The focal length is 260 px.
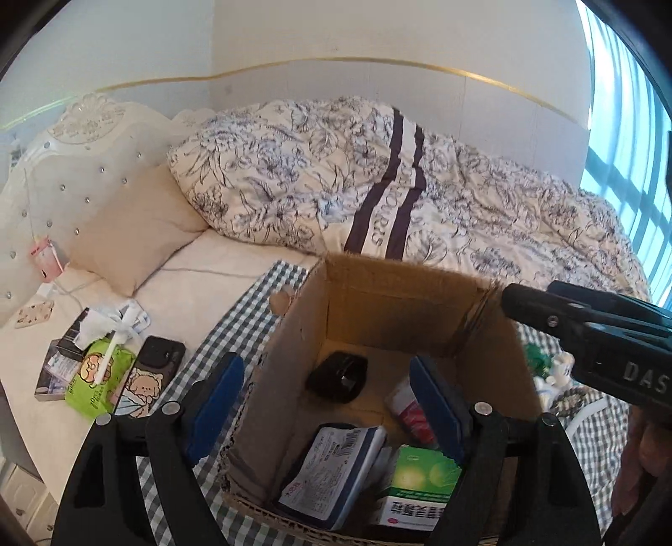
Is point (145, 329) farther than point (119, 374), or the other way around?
point (145, 329)

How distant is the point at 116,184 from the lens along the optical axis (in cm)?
67.2

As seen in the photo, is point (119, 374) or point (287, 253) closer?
point (119, 374)

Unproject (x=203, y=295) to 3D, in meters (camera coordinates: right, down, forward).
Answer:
(-0.231, 0.014, 0.450)

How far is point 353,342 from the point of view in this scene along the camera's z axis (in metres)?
0.365

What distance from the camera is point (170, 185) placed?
1.954 feet

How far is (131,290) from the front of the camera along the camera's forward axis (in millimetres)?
420

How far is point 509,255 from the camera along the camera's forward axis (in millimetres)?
455

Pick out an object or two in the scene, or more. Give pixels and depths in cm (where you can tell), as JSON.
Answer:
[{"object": "flowered quilt", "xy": [336, 177], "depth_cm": 65.4}, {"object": "blue-and-white packet", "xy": [336, 466], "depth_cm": 18.9}, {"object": "phone", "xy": [151, 378], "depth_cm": 29.1}, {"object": "open cardboard box", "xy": [294, 357], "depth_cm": 24.0}, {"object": "jar", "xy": [410, 414], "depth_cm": 23.9}, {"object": "green tissue pack", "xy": [99, 378]}]

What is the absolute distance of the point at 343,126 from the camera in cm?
64.2

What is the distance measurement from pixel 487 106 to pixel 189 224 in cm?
124.6

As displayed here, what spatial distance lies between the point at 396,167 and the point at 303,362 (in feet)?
1.963

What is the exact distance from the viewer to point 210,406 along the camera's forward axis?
3.06 inches

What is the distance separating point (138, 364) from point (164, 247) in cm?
33.4

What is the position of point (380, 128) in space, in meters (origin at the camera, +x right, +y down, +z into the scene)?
(0.157, -0.459, 0.633)

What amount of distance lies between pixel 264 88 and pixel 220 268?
3.574ft

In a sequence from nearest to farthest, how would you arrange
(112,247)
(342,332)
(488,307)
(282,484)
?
1. (282,484)
2. (488,307)
3. (342,332)
4. (112,247)

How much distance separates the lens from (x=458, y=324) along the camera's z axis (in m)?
0.303
